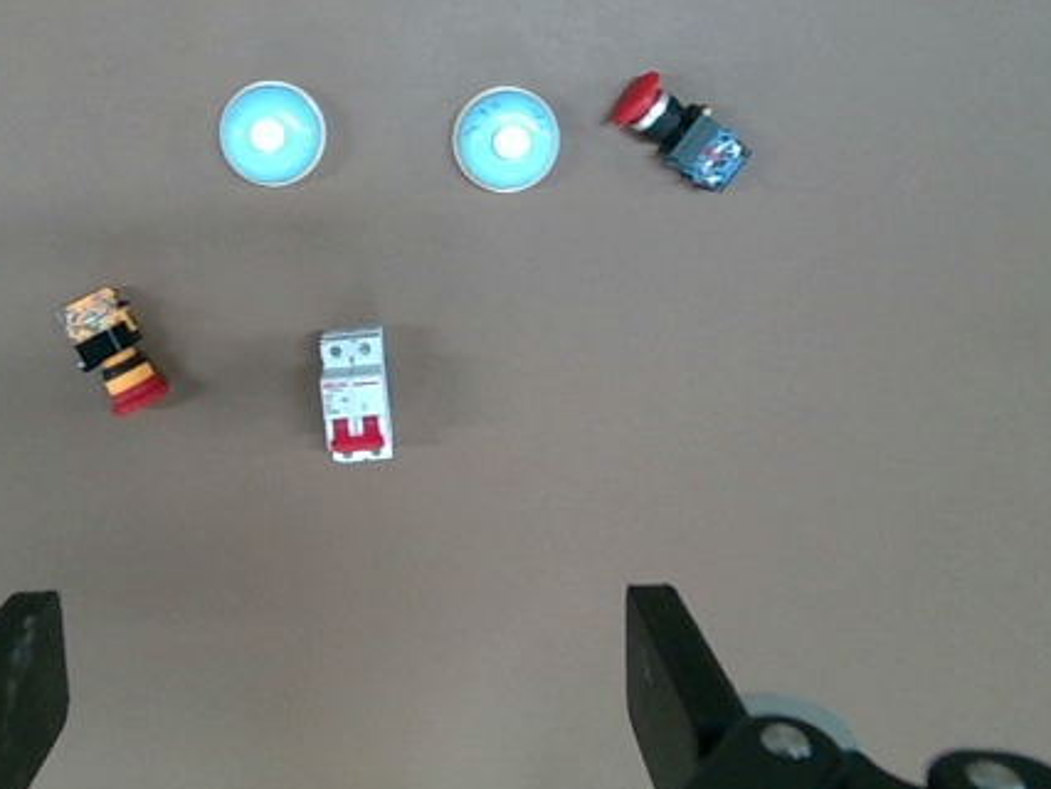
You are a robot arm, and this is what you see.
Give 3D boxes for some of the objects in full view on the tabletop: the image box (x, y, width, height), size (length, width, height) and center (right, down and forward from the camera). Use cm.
light blue round cup: [454, 86, 106, 106], [5.9, 5.9, 3.5], [-1.1, -15.1, 55.9] cm
light blue round cup: [220, 81, 106, 106], [6.0, 6.0, 2.6], [-15.0, -15.5, 54.6] cm
orange toy figure: [59, 288, 109, 129], [7.6, 3.8, 3.4], [-25.1, -2.8, 57.0] cm

